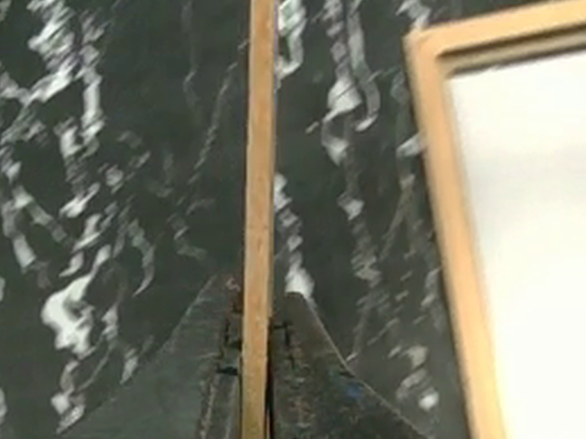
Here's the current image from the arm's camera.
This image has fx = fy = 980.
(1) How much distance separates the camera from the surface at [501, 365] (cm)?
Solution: ~46.9cm
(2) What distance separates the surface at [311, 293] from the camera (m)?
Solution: ~0.501m
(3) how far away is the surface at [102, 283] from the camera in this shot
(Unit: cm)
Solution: ~52.7cm
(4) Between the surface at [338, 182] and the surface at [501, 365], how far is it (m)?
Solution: ~0.125m
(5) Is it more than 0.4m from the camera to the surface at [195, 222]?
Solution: Yes
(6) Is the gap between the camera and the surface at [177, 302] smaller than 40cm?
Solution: No
